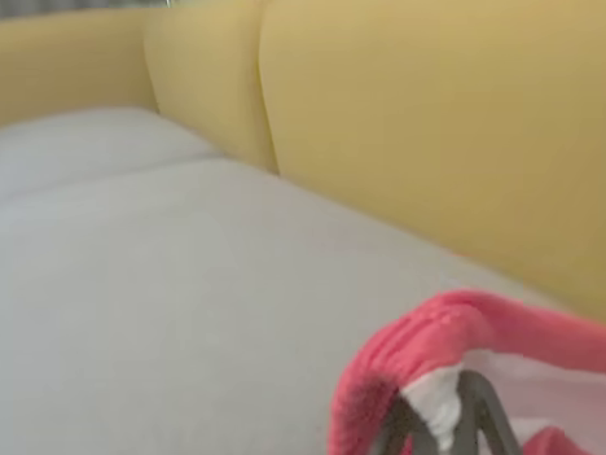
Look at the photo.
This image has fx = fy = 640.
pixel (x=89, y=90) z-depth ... 240.4 cm.
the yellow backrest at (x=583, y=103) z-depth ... 57.2 cm.
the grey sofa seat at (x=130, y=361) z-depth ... 59.3 cm.
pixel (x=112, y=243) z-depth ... 90.0 cm.
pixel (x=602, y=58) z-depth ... 54.4 cm.
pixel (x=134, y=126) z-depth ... 183.1 cm.
